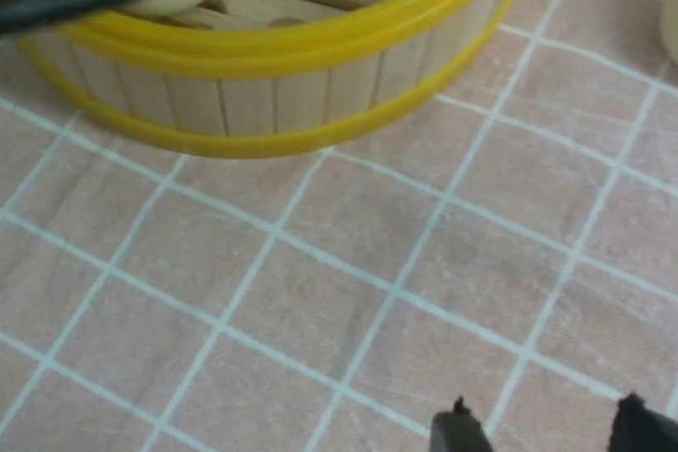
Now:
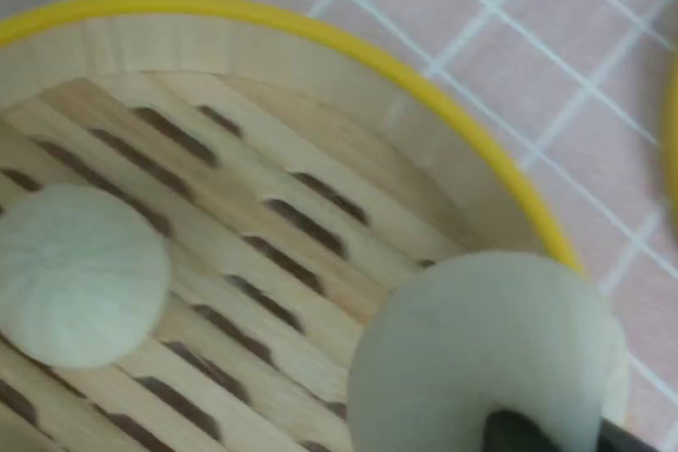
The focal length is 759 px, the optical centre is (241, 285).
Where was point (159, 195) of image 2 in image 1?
out of view
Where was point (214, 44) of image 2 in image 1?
out of view
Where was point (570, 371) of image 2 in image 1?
out of view
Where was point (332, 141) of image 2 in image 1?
out of view
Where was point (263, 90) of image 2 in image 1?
out of view
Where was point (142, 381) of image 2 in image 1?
out of view
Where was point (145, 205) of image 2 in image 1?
out of view
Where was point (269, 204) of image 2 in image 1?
out of view
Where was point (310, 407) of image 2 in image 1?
out of view
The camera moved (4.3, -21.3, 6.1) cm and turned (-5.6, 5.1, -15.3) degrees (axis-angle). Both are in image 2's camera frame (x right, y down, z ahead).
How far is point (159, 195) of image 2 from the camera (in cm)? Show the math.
In image 1: out of view, so can't triangulate
Depth ~ 24.2 cm
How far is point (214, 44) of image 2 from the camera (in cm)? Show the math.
In image 1: out of view, so can't triangulate
Depth ~ 24.0 cm
